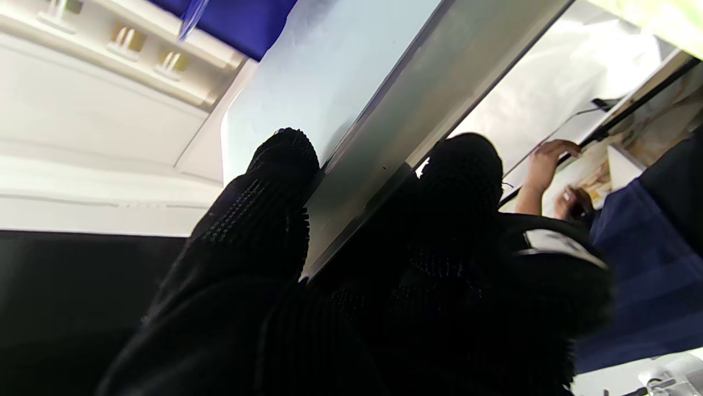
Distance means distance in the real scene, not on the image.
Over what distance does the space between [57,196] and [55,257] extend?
1.218 m

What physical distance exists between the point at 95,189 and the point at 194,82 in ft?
1.167

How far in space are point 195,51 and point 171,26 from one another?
5.6 cm

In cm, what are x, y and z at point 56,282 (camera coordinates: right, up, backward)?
(-145.9, -43.4, -147.9)

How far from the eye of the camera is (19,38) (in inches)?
16.95

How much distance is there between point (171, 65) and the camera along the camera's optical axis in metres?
0.558

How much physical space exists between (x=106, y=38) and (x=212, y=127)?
256 mm

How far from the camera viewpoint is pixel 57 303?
146.5cm

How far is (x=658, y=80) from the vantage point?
98.1 centimetres

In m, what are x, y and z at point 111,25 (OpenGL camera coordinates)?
(-0.376, 0.271, -0.469)

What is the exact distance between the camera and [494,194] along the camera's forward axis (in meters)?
0.080

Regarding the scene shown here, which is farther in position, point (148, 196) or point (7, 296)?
point (7, 296)

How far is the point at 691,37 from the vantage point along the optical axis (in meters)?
0.323

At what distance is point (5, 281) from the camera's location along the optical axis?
1379mm

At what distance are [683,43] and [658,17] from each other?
41mm

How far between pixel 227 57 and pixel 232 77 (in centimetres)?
4.4

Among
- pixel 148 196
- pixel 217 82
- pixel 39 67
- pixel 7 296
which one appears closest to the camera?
pixel 39 67

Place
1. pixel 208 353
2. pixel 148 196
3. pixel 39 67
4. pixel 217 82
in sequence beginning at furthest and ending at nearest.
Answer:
pixel 148 196 > pixel 217 82 > pixel 39 67 > pixel 208 353

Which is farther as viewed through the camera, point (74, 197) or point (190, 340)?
point (74, 197)

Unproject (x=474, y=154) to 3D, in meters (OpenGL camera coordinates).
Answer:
(0.034, 0.011, -0.080)

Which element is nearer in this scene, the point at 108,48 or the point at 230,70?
the point at 108,48

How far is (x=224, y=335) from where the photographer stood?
5.3cm

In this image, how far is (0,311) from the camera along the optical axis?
4.420 feet
